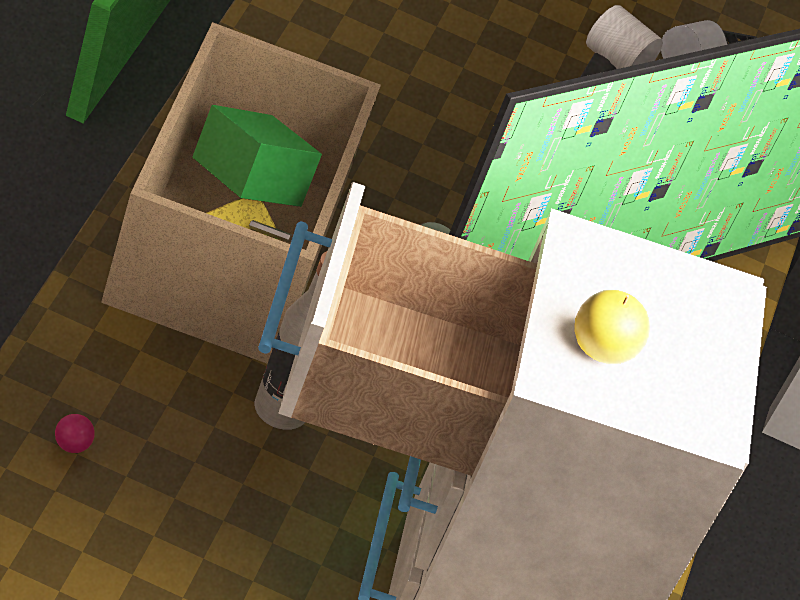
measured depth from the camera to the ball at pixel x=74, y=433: 8 feet
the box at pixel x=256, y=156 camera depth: 9 feet
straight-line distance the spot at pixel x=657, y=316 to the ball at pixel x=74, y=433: 2 feet
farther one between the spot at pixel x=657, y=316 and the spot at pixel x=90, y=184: The spot at pixel x=90, y=184
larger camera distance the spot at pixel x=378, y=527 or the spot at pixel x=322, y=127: The spot at pixel x=322, y=127
